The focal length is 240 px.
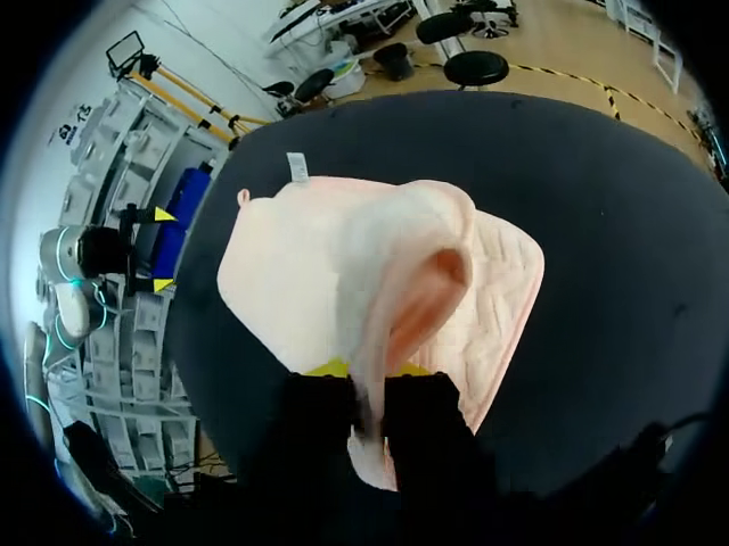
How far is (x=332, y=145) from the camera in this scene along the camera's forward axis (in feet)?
1.012

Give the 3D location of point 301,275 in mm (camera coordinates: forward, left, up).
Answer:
(224, 66, -6)

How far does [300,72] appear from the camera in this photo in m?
1.895

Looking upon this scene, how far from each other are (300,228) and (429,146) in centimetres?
16.2

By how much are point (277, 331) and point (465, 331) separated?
17.6 centimetres

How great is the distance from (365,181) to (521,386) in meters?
0.240

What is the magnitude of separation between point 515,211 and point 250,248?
0.284 meters

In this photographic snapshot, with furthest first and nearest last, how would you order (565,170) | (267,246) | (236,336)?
(236,336), (267,246), (565,170)

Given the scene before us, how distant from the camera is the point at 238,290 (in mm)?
267

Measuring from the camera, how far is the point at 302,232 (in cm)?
23.8

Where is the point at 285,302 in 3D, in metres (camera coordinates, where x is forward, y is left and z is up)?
(0.227, 0.084, -0.033)

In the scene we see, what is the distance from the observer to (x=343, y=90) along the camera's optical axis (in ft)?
5.436

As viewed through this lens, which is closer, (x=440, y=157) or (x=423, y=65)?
(x=440, y=157)

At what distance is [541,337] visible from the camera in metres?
0.133

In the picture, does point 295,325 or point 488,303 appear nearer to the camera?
point 488,303

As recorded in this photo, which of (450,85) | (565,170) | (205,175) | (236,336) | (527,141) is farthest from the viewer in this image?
(205,175)

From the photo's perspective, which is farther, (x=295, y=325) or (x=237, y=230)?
(x=237, y=230)

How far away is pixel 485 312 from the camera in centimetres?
15.7

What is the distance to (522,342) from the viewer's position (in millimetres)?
139

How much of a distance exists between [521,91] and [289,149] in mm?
1455

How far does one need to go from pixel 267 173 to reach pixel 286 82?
3.545ft

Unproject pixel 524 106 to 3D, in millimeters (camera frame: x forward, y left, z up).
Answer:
(175, -168, 177)

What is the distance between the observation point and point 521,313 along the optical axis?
141 millimetres
